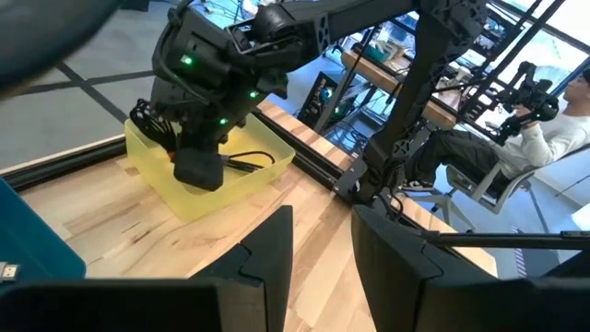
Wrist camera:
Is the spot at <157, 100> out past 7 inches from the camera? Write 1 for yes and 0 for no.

1

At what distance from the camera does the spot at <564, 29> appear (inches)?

roughly 130.6 inches

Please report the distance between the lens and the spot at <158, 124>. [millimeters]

roughly 441 millimeters

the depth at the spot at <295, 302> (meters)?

roughly 0.427 meters

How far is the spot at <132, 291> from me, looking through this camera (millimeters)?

roughly 35 millimeters

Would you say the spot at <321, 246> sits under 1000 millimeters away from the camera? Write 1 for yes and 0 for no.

1

